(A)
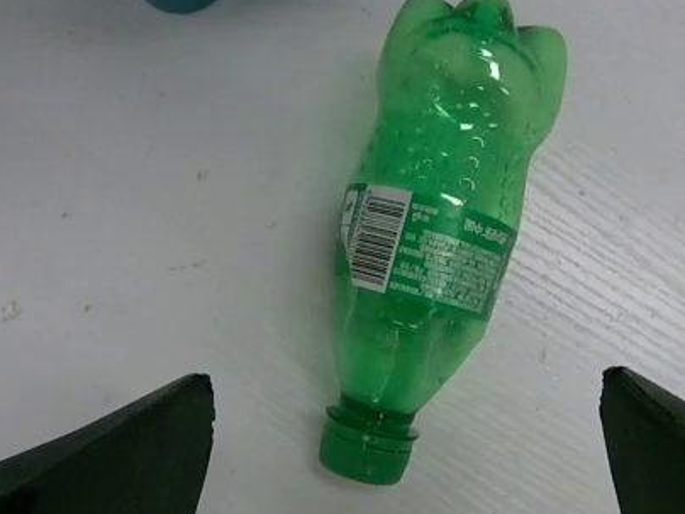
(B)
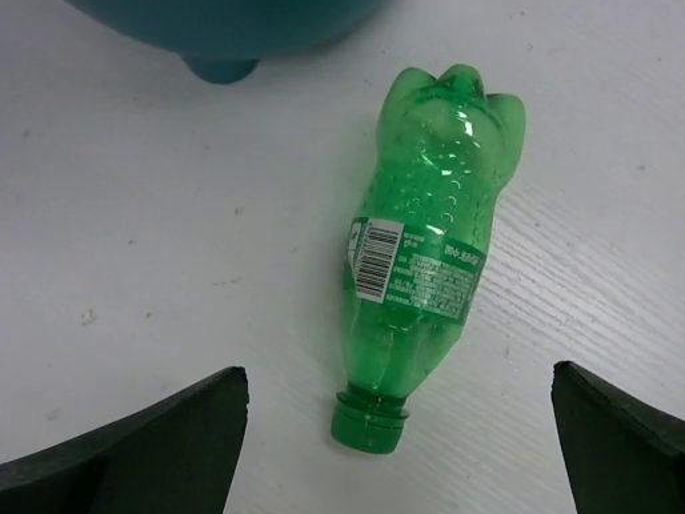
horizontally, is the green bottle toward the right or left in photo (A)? right
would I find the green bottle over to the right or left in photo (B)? right
